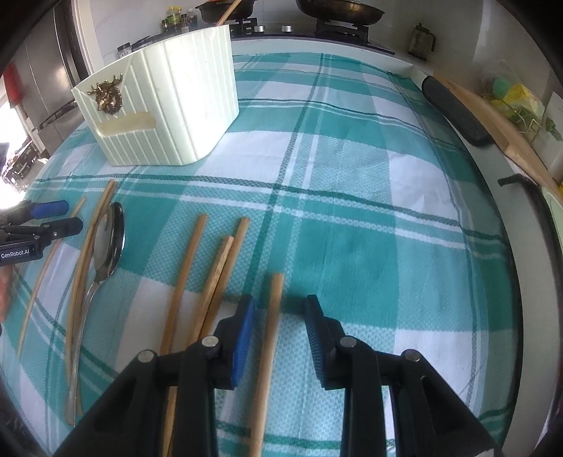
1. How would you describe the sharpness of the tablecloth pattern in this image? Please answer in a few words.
Reasonably sharp and clear
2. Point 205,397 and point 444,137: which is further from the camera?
point 444,137
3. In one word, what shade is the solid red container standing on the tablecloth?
White
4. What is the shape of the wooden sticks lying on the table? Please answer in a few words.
Long, thin and straight
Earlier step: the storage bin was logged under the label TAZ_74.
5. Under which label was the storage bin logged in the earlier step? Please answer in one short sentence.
The storage bin was logged under the label TAZ_74.
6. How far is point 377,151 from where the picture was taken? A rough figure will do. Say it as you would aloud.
nineteen centimetres
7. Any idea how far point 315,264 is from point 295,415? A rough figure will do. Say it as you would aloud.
ten centimetres
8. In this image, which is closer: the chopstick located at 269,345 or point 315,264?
the chopstick located at 269,345
